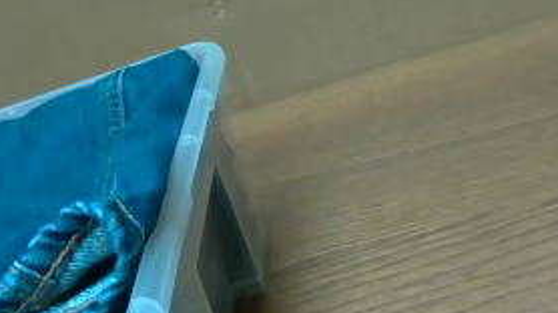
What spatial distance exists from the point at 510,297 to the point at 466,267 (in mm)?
33

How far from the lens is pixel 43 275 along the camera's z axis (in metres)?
0.23

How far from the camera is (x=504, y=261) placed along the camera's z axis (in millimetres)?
355

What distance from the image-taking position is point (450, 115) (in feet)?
1.66

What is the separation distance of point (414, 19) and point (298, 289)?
0.32 m

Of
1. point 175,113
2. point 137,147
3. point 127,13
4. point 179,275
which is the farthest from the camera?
point 127,13

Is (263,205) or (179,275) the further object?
(263,205)

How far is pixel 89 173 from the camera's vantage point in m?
0.34

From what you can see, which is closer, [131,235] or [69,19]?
[131,235]

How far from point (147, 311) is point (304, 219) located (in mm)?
262

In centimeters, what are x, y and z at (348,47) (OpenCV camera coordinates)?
(6.7, -10.6, 62.2)

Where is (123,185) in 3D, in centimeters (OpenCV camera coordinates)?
(-6.2, 1.1, 26.0)

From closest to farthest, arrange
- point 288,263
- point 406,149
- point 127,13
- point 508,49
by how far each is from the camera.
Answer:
point 288,263 < point 406,149 < point 508,49 < point 127,13

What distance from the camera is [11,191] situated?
35.8cm

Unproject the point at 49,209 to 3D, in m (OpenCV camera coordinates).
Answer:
(-0.118, 0.027, 0.336)

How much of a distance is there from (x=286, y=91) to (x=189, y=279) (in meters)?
0.42

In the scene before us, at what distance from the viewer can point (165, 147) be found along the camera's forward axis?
295mm

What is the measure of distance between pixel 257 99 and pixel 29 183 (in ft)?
1.06

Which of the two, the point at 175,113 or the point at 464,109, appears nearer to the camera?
the point at 175,113

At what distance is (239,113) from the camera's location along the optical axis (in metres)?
0.65

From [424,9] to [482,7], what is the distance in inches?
2.12

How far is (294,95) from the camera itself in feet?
2.08

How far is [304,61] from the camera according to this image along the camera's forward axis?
63.0cm
